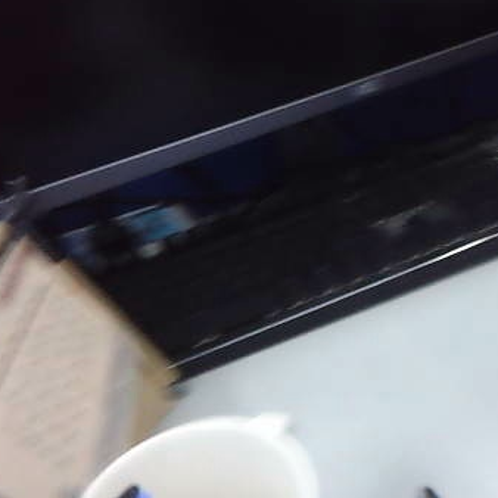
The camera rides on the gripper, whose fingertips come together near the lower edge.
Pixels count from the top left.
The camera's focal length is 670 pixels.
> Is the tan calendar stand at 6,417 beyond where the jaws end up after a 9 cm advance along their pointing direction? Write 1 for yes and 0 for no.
1
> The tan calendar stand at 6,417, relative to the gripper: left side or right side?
left
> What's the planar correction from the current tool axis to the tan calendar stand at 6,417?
14.5 cm left and 14.4 cm down
